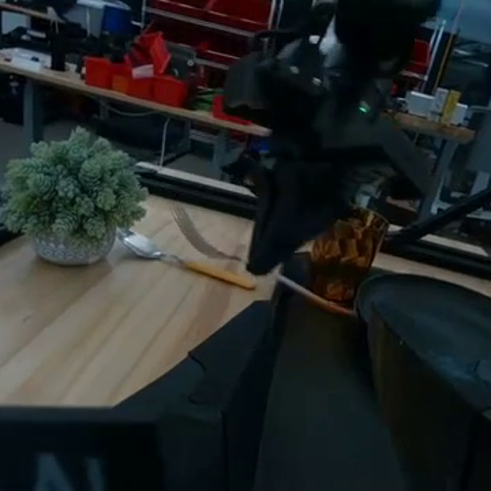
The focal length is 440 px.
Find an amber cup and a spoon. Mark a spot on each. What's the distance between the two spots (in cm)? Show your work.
Amber cup: at (345, 247), depth ≈ 52.3 cm
Spoon: at (137, 243), depth ≈ 56.4 cm
Difference across the image ≈ 26.1 cm
Depth difference = 56.4 - 52.3 = 4.1 cm
Total distance = sqrt(difference across the image^2 + depth difference^2) = sqrt(26.1^2 + 4.1^2) = 26.4 cm
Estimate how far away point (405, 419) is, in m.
0.083
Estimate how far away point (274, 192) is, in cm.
29.9
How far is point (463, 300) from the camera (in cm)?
57.6
